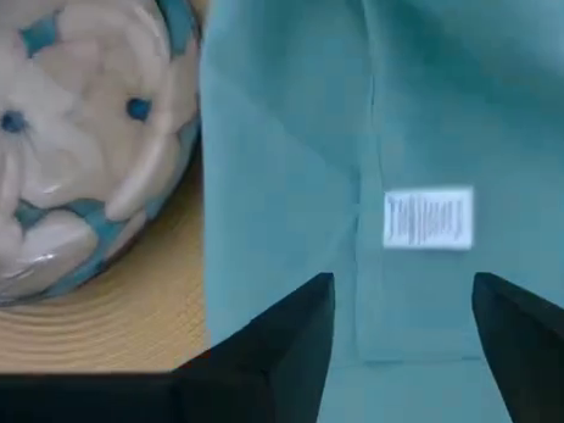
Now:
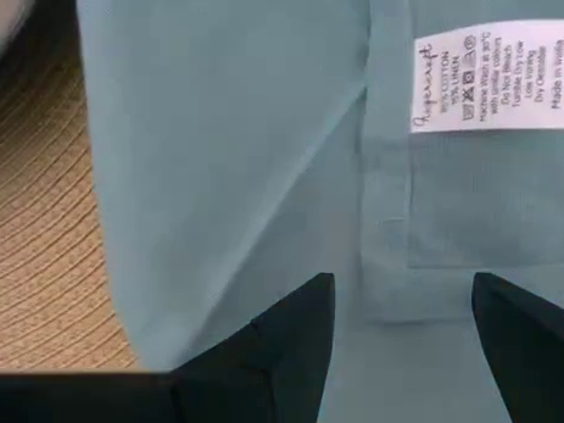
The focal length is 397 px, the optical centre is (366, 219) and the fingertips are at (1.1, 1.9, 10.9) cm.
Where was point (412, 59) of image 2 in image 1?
[383, 202]
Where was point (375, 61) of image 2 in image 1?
[364, 202]
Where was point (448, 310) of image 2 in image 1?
[415, 352]
